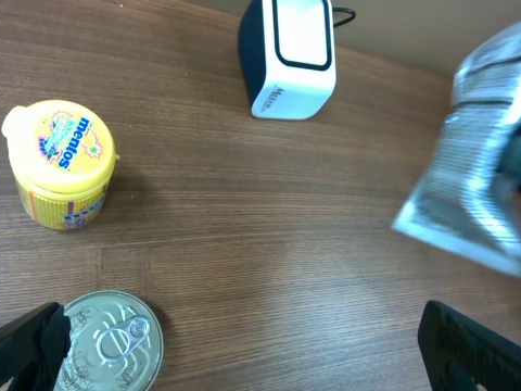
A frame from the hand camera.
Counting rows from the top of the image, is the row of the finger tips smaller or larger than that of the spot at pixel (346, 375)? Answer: The row number is smaller for the finger tips.
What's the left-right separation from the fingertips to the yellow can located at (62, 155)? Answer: Just about 0.096 metres left.
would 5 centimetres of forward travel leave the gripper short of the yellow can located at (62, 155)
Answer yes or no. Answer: Yes
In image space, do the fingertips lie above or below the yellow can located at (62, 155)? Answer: In the picture, the fingertips are below the yellow can located at (62, 155).
